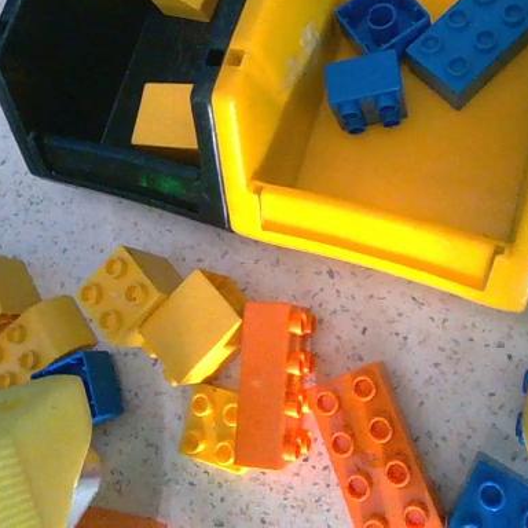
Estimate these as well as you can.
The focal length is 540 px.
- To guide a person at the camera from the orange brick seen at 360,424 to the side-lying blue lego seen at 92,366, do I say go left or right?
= left
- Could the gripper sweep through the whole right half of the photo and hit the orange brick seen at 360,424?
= yes
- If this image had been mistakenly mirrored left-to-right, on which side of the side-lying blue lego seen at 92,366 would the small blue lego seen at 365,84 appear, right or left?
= left
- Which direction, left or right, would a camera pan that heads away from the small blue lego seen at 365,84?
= left
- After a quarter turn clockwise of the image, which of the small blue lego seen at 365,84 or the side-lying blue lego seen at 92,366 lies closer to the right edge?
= the small blue lego
